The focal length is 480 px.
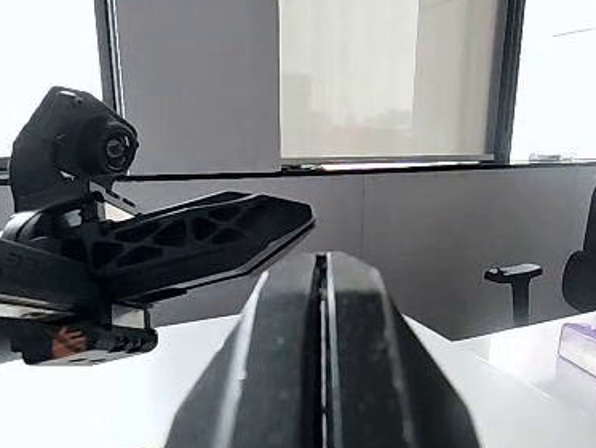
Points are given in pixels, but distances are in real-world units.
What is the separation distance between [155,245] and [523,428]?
1.836 feet

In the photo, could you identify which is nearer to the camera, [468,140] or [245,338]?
[245,338]

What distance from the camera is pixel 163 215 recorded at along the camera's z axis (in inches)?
6.97

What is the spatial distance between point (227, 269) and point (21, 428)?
0.576 meters

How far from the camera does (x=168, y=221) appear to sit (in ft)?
0.576

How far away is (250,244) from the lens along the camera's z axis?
0.163 m

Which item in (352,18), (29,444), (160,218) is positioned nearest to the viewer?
(160,218)

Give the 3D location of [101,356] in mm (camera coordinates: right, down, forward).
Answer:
(-75, 51, 191)

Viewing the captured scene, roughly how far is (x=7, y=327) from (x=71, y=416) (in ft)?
1.632

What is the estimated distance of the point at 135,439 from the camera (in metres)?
0.570

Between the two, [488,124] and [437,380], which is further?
[488,124]

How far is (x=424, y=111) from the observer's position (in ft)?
6.129

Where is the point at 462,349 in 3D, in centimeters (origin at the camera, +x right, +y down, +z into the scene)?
(27.2, 20.8, 77.6)

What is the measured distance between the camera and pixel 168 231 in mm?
176

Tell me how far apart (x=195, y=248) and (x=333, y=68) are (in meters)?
1.635

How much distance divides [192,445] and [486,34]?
216.8cm

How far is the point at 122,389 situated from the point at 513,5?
2.013m

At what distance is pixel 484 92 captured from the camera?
1966 millimetres

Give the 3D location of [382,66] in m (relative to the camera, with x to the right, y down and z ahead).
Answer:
(0.311, -0.575, 1.772)

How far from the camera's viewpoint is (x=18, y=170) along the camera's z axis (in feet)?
0.708

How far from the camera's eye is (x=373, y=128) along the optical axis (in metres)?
1.793

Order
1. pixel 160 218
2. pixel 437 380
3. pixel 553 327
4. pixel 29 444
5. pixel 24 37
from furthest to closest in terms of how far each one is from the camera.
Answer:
pixel 24 37
pixel 553 327
pixel 29 444
pixel 160 218
pixel 437 380

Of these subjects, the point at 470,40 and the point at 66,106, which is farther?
the point at 470,40
